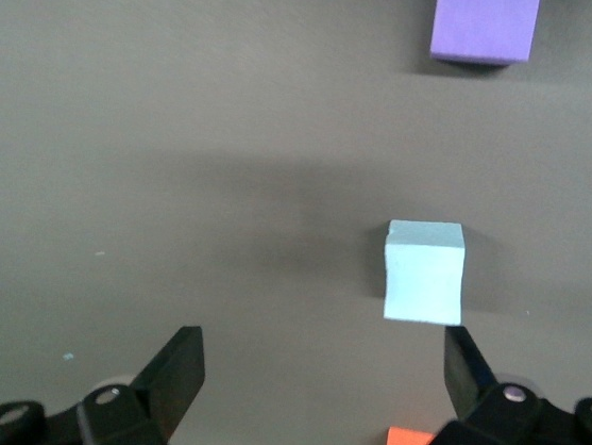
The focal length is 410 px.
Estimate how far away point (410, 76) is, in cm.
33.1
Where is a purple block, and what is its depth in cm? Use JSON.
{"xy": [488, 7], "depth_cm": 26.1}
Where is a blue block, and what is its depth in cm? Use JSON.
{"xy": [424, 270], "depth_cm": 29.9}
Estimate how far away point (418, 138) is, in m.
0.34
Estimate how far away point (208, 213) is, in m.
0.40
